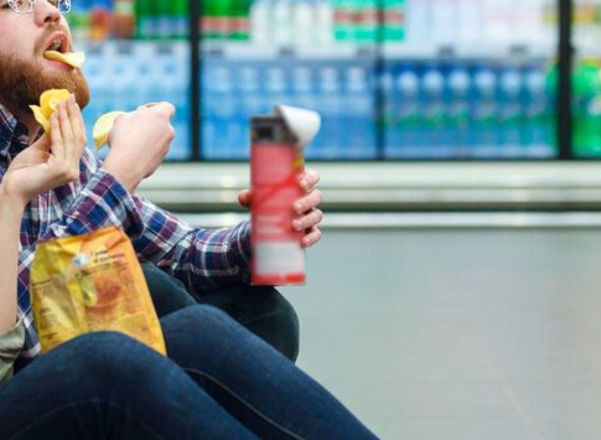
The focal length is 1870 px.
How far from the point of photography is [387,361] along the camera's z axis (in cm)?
496

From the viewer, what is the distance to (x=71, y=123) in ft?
9.00

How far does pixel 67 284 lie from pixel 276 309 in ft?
2.25

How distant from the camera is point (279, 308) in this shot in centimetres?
324

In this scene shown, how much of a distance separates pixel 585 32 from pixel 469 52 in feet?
1.74

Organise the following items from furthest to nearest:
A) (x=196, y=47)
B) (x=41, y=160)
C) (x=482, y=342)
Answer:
1. (x=196, y=47)
2. (x=482, y=342)
3. (x=41, y=160)

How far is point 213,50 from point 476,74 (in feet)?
4.04

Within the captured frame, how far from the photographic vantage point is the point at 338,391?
4592 mm

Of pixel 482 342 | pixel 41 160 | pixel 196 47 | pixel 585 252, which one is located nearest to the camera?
pixel 41 160

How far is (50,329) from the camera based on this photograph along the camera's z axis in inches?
103

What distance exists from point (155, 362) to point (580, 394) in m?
2.35

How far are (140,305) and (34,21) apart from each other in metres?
0.70

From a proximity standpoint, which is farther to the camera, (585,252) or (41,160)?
(585,252)

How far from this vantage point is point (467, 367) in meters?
4.89

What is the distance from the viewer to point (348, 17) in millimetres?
8647

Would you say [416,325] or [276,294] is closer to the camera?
[276,294]

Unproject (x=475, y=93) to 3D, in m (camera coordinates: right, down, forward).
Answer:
(0.81, -0.58, 8.76)

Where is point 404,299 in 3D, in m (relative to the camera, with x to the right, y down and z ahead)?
(0.33, 0.25, 6.01)

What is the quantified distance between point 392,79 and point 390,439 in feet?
16.0

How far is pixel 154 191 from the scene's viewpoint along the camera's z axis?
8066 millimetres

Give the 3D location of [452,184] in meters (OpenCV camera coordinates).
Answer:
(0.66, -0.15, 8.17)

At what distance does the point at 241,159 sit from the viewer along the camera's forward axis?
866 cm

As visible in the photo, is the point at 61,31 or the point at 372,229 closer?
the point at 61,31
